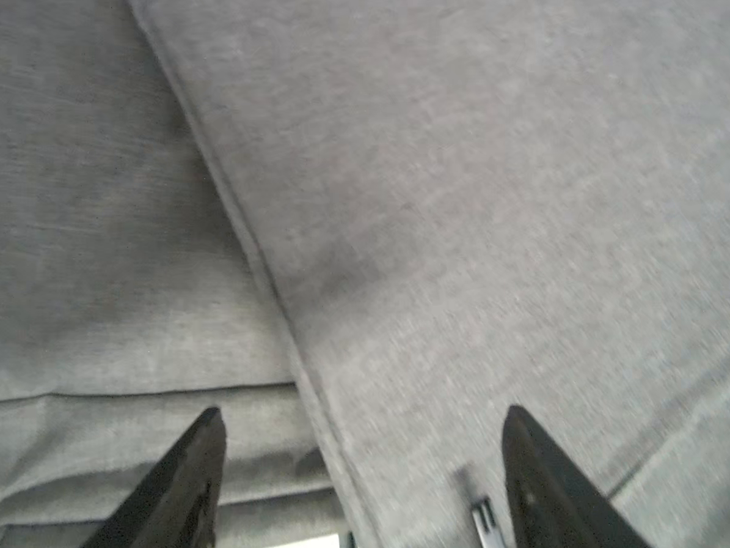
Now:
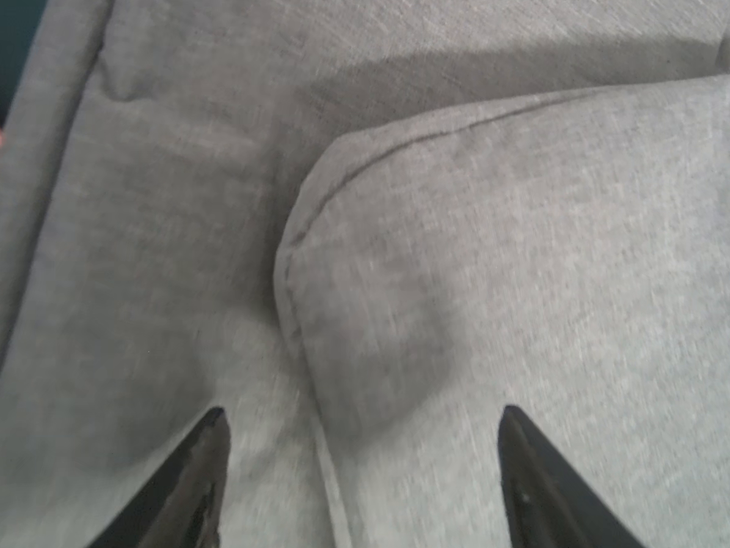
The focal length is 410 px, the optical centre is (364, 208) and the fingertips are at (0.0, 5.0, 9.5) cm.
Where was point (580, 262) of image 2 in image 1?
out of view
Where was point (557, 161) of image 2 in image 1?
out of view
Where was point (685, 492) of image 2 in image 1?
[607, 195]
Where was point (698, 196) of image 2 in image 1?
out of view
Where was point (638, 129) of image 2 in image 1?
out of view
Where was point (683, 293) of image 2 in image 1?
[571, 6]
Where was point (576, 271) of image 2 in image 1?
out of view
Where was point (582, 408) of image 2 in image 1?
[464, 103]
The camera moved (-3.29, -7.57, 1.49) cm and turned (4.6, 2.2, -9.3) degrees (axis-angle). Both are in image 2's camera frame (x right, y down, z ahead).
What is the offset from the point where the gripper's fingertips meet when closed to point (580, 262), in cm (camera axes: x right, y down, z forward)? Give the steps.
Same point in image 1: out of view, so can't triangulate
Depth ≈ 12.4 cm
Right of the camera = (x - centre x) * depth / focal length = (580 - 364) * 12.4 / 410 = 6.5 cm
Down from the camera = (y - centre y) * depth / focal length = (262 - 208) * 12.4 / 410 = 1.6 cm
Offset = (right, down, depth) - fingertips = (6.5, 1.6, 12.4) - (0.0, 5.0, 9.5) = (6.5, -3.4, 2.9) cm
Would closing now pinch that exact spot? no
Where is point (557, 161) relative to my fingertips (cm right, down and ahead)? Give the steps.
Same point in image 1: out of view, so can't triangulate
Depth ≈ 12.0 cm
Right of the camera = (x - centre x) * depth / focal length = (557 - 364) * 12.0 / 410 = 5.6 cm
Down from the camera = (y - centre y) * depth / focal length = (161 - 208) * 12.0 / 410 = -1.4 cm
Offset = (right, down, depth) - fingertips = (5.6, -1.4, 12.0) - (0.0, 5.0, 9.5) = (5.6, -6.4, 2.5) cm
Would closing now pinch that exact spot? no
